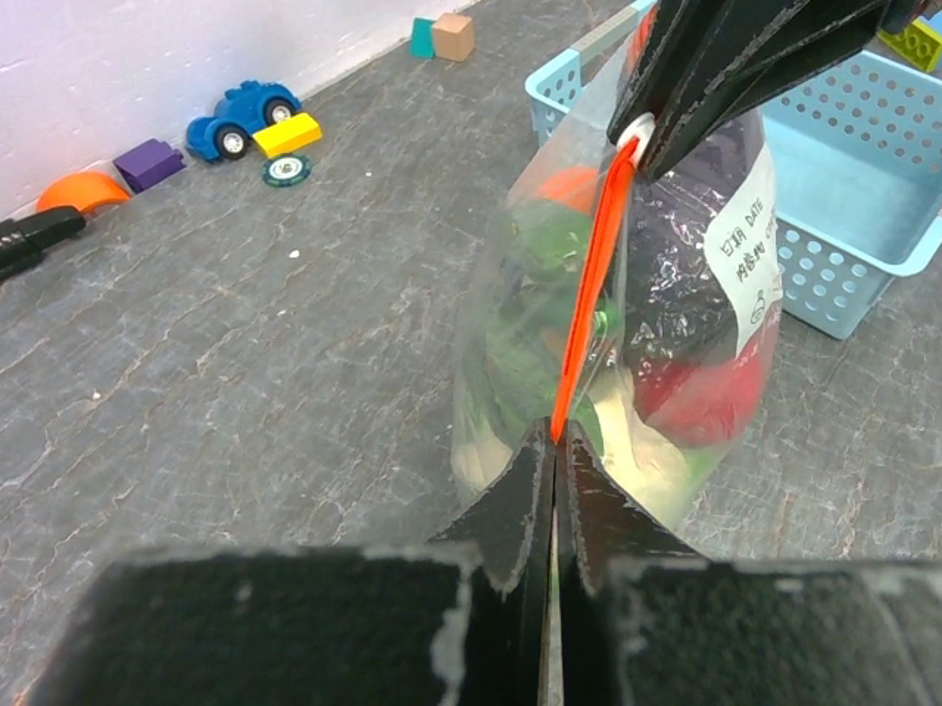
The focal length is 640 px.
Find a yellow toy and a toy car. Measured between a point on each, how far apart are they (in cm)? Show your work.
Yellow toy: at (292, 133), depth ≈ 53.3 cm
Toy car: at (258, 103), depth ≈ 53.2 cm
Gap across the image ≈ 3.8 cm
Depth gap = 53.3 - 53.2 = 0.1 cm
Total distance = √(gap across the image² + depth gap²) = √(3.8² + 0.1²) = 3.8 cm
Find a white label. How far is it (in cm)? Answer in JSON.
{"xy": [739, 243], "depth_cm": 21.8}
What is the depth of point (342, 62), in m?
0.608
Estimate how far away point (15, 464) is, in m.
0.376
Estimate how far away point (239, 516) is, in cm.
36.1
